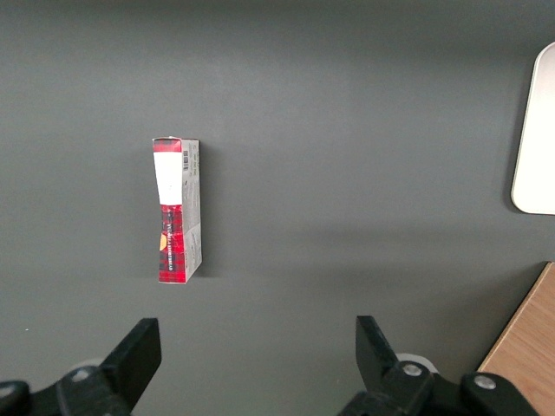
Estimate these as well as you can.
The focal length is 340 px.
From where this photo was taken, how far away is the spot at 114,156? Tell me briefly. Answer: The spot at 114,156 lies at roughly 52.5 cm from the camera.
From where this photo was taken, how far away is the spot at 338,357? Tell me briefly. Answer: The spot at 338,357 lies at roughly 60.5 cm from the camera.
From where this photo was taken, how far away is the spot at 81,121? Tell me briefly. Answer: The spot at 81,121 lies at roughly 51.4 cm from the camera.
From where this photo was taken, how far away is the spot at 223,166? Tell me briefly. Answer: The spot at 223,166 lies at roughly 53.0 cm from the camera.
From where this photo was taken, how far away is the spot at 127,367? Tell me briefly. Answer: The spot at 127,367 lies at roughly 11.1 cm from the camera.
